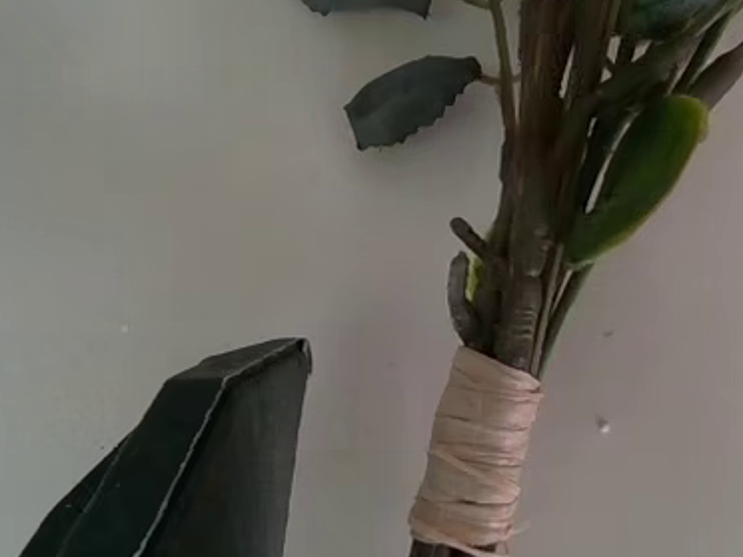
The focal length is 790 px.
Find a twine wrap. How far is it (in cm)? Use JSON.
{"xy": [474, 460], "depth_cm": 11.7}
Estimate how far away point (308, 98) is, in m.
0.165
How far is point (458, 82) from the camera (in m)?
0.161
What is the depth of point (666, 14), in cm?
10.7
